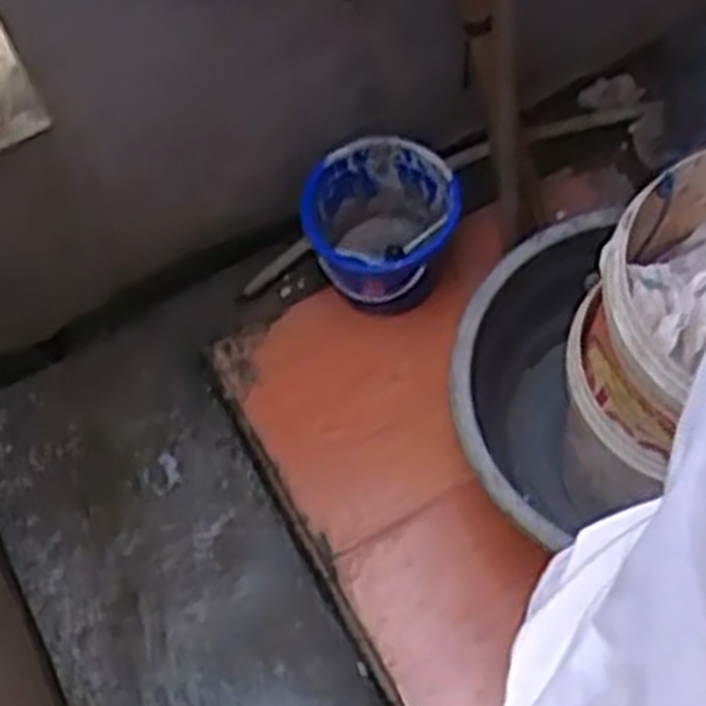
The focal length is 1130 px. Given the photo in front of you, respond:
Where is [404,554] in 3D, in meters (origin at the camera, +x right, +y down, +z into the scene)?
(0.077, 0.301, 1.694)

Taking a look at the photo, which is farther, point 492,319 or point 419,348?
point 419,348

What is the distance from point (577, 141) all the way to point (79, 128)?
861 mm

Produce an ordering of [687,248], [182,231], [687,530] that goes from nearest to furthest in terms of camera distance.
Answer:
[687,530] → [687,248] → [182,231]

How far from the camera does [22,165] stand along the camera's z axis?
4.948 ft

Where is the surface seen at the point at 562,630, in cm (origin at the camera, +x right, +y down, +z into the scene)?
(10.6, 14.0, 57.1)

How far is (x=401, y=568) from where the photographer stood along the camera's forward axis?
1.688 m

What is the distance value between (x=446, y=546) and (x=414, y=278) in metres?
0.405

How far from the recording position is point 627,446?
133.0 centimetres

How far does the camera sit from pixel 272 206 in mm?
1845

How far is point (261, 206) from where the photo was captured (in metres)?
1.835

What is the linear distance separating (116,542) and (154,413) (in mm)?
215

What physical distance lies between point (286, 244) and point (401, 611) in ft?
2.121

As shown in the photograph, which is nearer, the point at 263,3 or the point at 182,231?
the point at 263,3

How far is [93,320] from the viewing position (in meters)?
1.850

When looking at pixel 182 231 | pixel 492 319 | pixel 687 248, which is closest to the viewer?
pixel 687 248

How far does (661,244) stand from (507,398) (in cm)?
48.8

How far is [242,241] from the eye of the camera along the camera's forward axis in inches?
74.34

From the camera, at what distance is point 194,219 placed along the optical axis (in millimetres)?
1764

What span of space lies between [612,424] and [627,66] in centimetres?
89.2

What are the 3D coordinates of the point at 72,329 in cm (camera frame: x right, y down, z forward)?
(-45.7, -3.8, 185.4)

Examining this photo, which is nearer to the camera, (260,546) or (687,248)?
(687,248)

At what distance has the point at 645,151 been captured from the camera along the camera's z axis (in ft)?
6.335
